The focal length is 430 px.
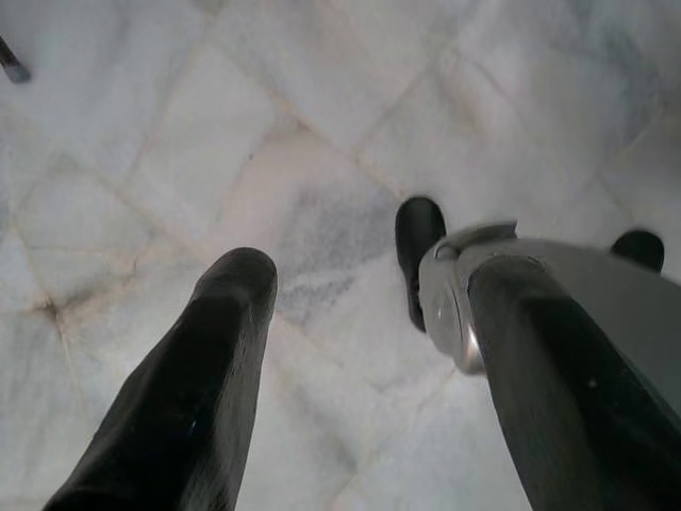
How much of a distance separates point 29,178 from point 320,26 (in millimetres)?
466

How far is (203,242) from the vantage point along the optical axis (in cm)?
61.1

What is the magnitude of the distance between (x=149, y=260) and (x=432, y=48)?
48.9 cm

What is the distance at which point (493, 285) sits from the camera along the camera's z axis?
9.1cm

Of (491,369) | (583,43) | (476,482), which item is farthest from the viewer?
(476,482)

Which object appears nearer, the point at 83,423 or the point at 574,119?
the point at 574,119

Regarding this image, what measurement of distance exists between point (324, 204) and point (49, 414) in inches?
21.01

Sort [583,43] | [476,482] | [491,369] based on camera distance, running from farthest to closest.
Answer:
[476,482]
[583,43]
[491,369]

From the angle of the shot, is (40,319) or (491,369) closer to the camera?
(491,369)

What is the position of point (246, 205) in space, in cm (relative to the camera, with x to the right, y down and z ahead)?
(-13.2, -7.7, 60.0)

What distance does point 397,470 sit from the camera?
2.098 ft

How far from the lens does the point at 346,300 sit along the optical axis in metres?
0.611

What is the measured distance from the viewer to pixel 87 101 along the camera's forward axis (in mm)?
591

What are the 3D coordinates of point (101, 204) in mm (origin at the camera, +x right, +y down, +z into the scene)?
(-343, -81, 611)

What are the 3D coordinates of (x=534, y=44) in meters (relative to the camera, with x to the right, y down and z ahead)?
(0.253, -0.283, 0.552)

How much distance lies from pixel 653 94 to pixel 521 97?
16.7cm

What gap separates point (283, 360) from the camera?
628mm

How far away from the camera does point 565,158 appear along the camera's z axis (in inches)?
22.40

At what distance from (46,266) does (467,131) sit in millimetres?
634

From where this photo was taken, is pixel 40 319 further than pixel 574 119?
Yes

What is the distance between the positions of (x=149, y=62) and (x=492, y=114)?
46.9 cm

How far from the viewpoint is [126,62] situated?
1.902 feet

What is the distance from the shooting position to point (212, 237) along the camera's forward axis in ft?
1.998
